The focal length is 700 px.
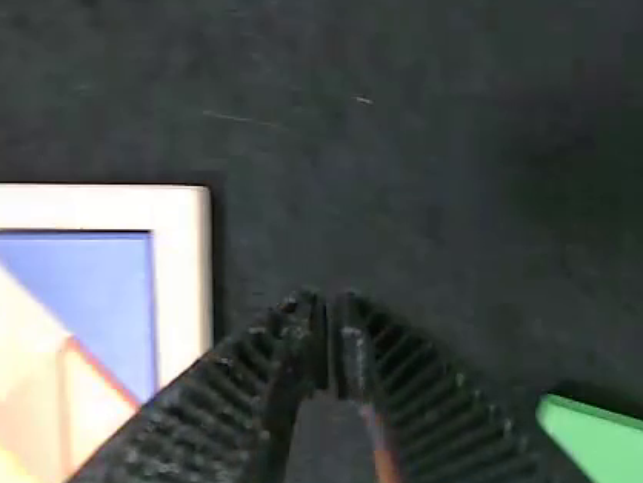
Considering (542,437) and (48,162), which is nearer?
(542,437)

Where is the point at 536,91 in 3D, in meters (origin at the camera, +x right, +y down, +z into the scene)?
(0.052, -0.036, 0.166)

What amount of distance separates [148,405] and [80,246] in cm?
9.2

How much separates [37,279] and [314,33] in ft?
0.311

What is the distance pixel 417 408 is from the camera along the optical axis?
0.331 feet

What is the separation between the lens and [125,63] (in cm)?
18.0

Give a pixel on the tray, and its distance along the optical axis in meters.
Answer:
(197,277), 0.181 meters

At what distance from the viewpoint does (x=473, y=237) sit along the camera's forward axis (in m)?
0.175

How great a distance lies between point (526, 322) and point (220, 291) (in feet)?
0.263

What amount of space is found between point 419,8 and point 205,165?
0.218 ft

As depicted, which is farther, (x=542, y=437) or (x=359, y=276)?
(x=359, y=276)

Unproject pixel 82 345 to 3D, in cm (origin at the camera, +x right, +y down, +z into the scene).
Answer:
(-6.2, 2.7, 18.7)

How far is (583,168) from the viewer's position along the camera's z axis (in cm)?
16.7

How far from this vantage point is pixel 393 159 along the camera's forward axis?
0.570ft

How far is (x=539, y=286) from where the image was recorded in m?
0.175

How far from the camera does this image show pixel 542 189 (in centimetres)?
17.0

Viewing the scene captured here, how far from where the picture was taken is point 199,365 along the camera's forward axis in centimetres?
11.0
